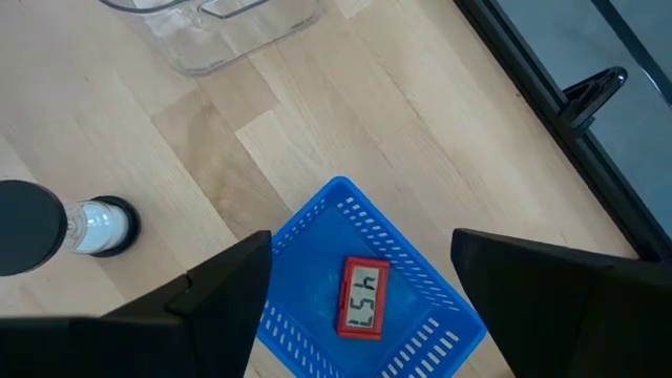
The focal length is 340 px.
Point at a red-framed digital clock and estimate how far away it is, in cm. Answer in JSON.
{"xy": [364, 274], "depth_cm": 27.2}
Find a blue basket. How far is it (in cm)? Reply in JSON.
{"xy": [339, 229], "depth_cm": 28.5}
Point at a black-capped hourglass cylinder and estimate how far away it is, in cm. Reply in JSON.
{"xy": [49, 225], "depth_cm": 16.7}
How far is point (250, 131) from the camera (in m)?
0.284
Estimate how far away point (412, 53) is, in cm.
31.1
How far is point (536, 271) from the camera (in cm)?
7.1
